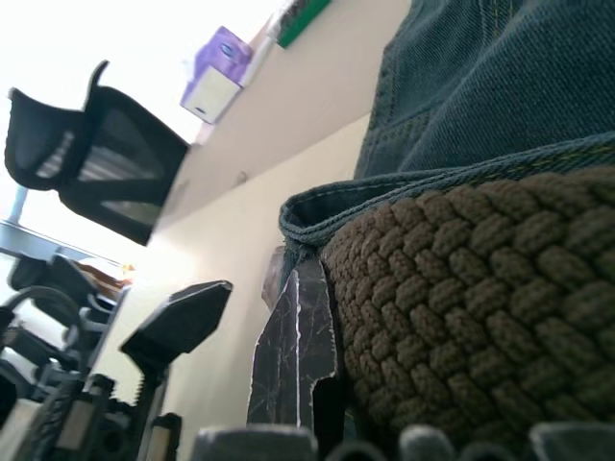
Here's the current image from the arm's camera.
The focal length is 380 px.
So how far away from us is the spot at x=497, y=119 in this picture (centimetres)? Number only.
11.8
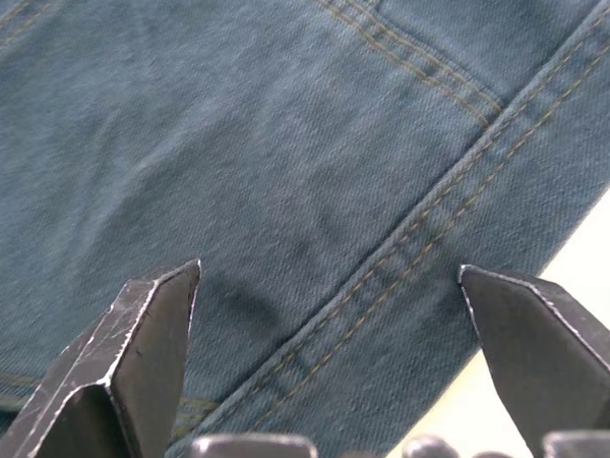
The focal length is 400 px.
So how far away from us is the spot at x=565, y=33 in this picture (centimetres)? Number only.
11.5
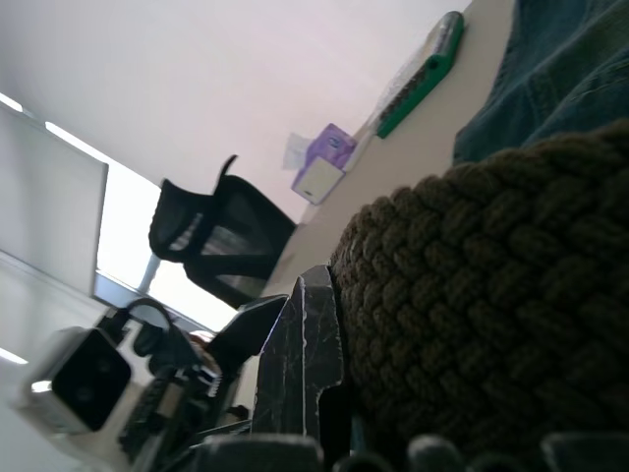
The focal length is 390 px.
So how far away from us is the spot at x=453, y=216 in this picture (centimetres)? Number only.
6.3
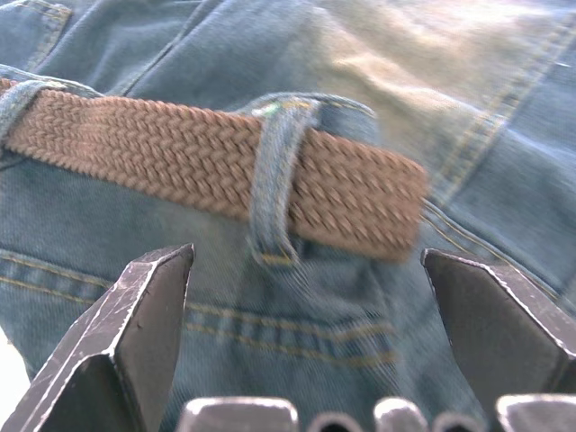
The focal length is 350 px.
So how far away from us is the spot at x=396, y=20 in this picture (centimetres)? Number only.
19.9
